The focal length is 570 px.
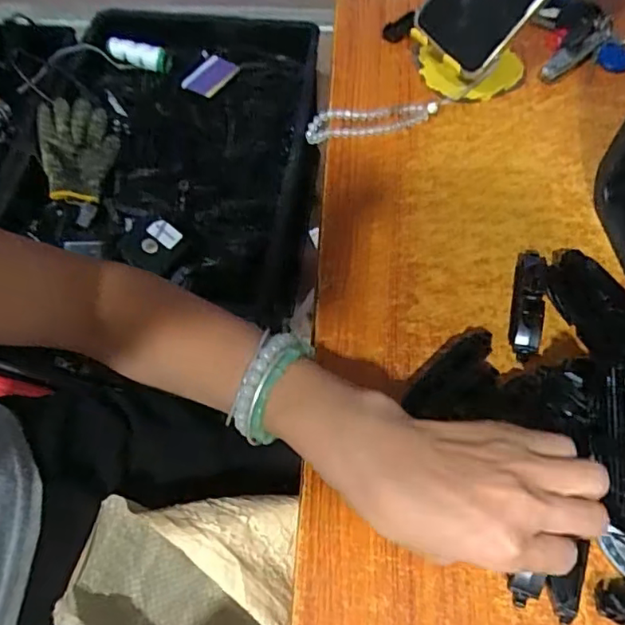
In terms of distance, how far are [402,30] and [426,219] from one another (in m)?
0.206

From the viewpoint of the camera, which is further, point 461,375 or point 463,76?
point 463,76

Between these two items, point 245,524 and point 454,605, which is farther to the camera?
point 245,524

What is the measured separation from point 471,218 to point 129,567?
356mm

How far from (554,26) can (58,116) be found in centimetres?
73.1

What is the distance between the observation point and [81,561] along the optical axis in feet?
1.204

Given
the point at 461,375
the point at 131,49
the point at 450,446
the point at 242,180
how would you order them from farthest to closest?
the point at 131,49, the point at 242,180, the point at 461,375, the point at 450,446

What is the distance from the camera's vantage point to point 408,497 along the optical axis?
25.8 cm

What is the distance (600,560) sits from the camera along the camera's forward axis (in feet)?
1.031

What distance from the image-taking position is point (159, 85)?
1010 millimetres

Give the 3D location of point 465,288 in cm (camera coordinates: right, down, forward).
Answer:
(10.9, -1.7, 40.2)

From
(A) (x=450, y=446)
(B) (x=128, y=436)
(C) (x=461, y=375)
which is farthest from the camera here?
(B) (x=128, y=436)

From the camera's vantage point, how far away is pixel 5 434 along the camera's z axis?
0.382 metres

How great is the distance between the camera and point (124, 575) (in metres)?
0.399

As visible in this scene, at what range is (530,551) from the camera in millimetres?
249

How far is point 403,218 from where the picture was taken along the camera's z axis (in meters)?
0.433

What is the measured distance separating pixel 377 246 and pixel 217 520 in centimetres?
22.2

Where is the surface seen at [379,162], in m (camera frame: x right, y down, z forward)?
(0.054, -0.122, 0.463)

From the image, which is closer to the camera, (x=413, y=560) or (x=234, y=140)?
(x=413, y=560)

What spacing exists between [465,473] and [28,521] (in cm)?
27.4

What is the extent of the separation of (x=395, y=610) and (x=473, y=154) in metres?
0.339

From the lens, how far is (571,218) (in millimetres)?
432

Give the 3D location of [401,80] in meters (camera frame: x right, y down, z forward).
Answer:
(0.079, -0.208, 0.508)
